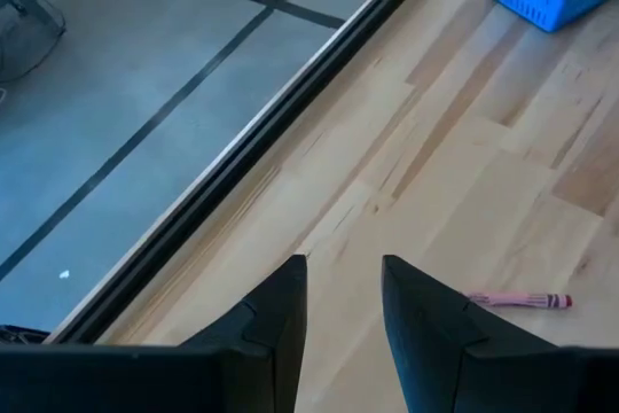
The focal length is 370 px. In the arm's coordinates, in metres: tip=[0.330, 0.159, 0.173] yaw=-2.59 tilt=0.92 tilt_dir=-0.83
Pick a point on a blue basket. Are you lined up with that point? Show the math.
Blue basket: pixel (549, 21)
Where the gripper would land if it went straight down: (394, 368)
Error right in the image ≈ 0.179 m
Error up in the image ≈ 0.291 m
Image right, in the arm's axes = (cos(yaw), sin(yaw)) = (cos(-2.59), sin(-2.59)) = (-0.852, -0.524)
Image up, in the arm's axes = (-sin(yaw), cos(yaw)) = (0.524, -0.852)
Move = error right * image right + error up * image up = 0.179 * (-0.852, -0.524) + 0.291 * (0.524, -0.852) = (0.000, -0.342) m
Target = tip + move = (0.330, 0.159) + (0.000, -0.342) = (0.330, -0.183) m
Distance to move = sqrt(0.000^2 + (-0.342)^2) = 0.342 m
Lined up (within 0.02 m)? 0.342 >= 0.02, so no
